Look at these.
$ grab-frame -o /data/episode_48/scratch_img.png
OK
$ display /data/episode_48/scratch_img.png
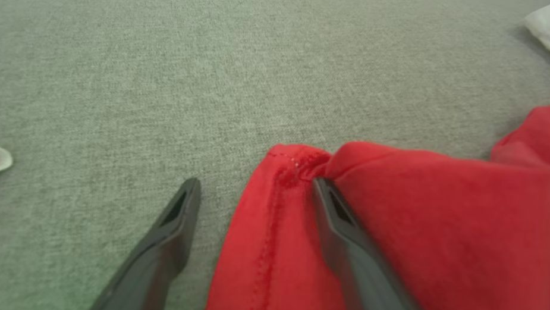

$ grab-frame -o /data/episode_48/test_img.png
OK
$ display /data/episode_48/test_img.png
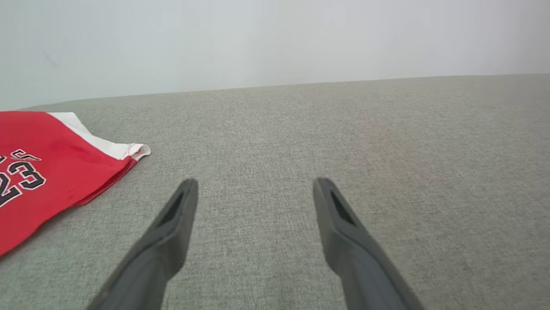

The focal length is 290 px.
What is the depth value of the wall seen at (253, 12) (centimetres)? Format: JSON {"estimate_cm": 51.5}
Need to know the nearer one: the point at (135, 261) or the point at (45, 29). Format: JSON {"estimate": "point at (135, 261)"}
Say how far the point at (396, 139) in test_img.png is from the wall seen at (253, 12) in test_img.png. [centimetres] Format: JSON {"estimate_cm": 37.3}
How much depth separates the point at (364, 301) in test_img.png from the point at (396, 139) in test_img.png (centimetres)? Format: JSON {"estimate_cm": 20.2}
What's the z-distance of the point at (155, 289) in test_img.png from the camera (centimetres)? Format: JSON {"estimate_cm": 6.8}
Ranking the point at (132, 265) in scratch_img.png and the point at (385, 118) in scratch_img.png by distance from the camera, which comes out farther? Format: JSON {"estimate": "point at (385, 118) in scratch_img.png"}
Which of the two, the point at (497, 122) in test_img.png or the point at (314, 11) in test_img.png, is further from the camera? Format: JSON {"estimate": "point at (314, 11) in test_img.png"}
